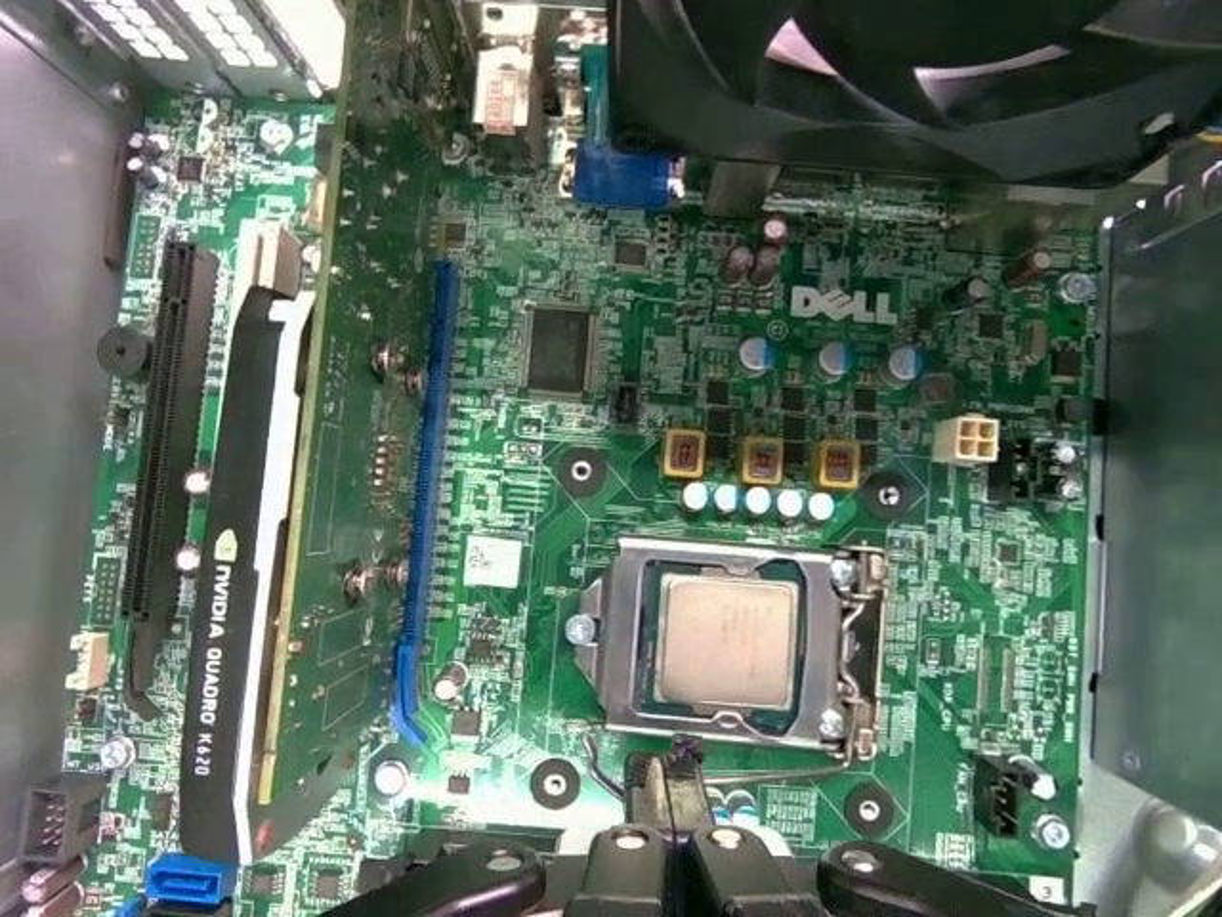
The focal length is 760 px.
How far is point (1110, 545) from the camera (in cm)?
19.0
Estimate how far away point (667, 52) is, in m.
0.116
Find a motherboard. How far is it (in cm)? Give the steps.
Position in the image: (548, 486)
Opposite edges: (104, 450), (1085, 493)
Size in pixels = sqrt((1085 - 104)^2 + (493 - 450)^2) = 982 px
True size: about 23.9 cm
Distance = focal length * true size / size in pixels = 760 * 23.9 / 982 = 18.5 cm
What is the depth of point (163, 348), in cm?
17.6
